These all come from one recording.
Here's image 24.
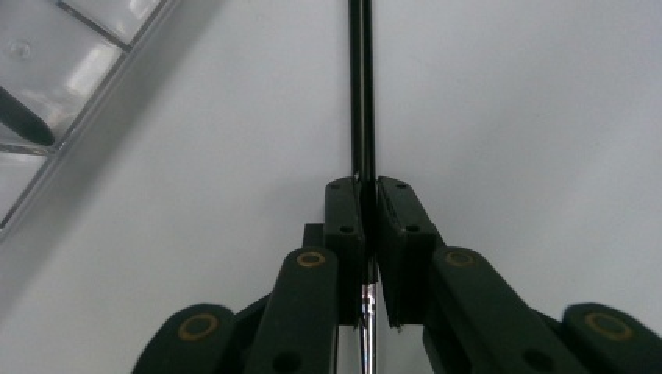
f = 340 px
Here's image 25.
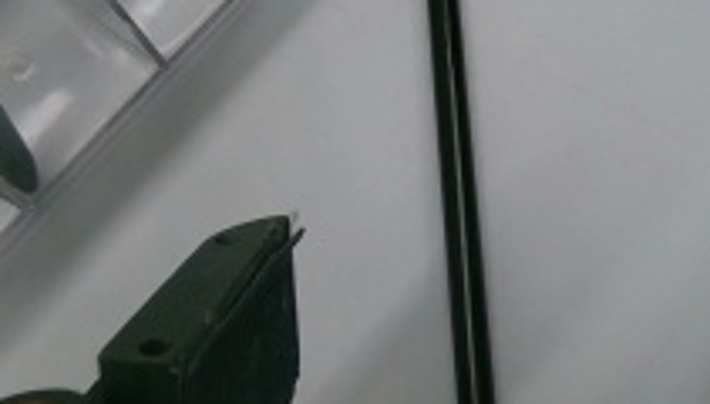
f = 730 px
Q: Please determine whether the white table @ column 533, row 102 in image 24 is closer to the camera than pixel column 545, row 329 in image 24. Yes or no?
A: no
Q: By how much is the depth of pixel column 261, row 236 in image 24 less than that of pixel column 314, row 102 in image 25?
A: 5.4 cm
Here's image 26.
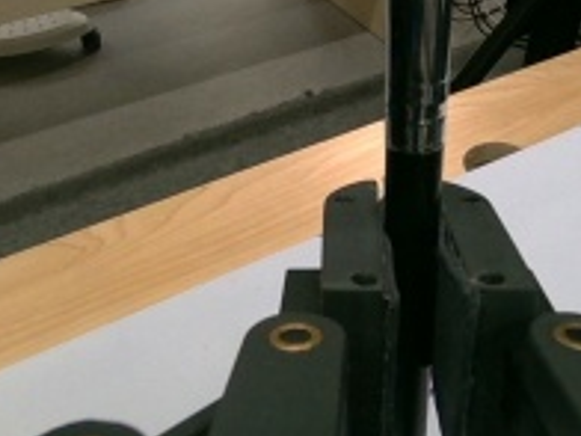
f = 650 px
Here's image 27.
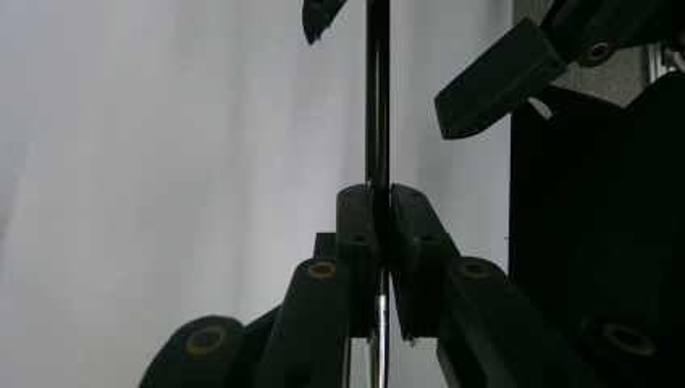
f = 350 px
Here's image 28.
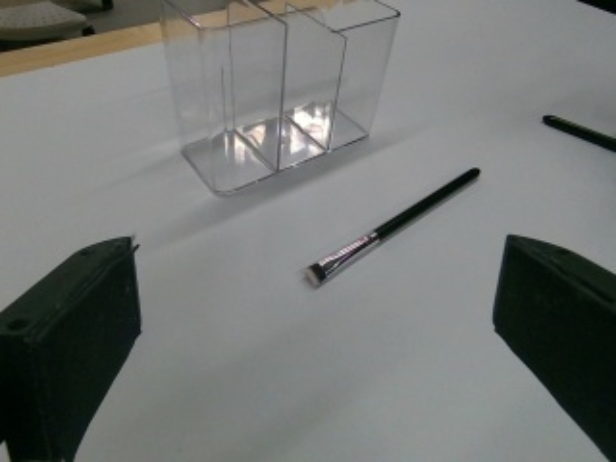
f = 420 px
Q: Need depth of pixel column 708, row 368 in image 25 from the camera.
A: 13.5 cm
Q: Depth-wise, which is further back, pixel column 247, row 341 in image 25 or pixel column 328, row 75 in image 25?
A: pixel column 328, row 75 in image 25
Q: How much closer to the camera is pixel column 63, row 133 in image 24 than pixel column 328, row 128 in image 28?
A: 16.3 cm
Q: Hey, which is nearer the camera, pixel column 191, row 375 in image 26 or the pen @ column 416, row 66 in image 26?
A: the pen @ column 416, row 66 in image 26
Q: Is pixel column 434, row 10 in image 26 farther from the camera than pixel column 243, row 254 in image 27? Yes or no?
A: no
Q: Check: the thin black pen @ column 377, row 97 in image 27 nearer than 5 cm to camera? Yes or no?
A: no
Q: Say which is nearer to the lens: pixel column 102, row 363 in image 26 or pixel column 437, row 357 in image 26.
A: pixel column 437, row 357 in image 26
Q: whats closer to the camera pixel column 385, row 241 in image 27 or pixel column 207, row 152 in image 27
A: pixel column 385, row 241 in image 27
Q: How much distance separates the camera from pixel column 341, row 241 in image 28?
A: 23.8 cm
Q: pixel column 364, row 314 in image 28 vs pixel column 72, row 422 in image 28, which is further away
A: pixel column 364, row 314 in image 28
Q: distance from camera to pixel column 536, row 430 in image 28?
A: 17.9 cm
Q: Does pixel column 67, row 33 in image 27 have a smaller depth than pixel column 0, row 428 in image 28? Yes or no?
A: no
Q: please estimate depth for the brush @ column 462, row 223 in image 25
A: 14.9 cm
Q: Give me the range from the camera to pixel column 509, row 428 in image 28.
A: 17.8 cm
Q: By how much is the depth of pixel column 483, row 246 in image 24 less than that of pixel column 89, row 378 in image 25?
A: 4.2 cm
